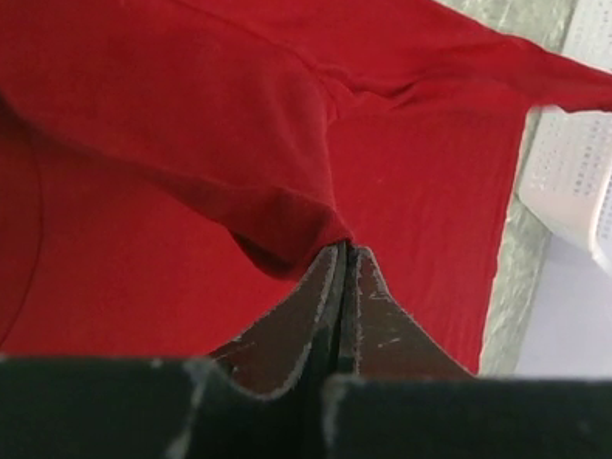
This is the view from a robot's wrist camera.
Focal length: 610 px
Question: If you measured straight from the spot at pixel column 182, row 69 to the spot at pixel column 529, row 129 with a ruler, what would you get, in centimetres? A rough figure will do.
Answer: Roughly 54 cm

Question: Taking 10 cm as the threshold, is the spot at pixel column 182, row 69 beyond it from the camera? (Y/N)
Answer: Y

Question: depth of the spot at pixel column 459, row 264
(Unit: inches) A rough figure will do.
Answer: Roughly 24 in

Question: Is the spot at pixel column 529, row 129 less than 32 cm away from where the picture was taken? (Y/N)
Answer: N

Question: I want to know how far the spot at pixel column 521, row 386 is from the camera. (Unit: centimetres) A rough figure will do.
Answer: Roughly 3 cm

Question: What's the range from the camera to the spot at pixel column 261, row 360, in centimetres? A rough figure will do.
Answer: Roughly 8 cm

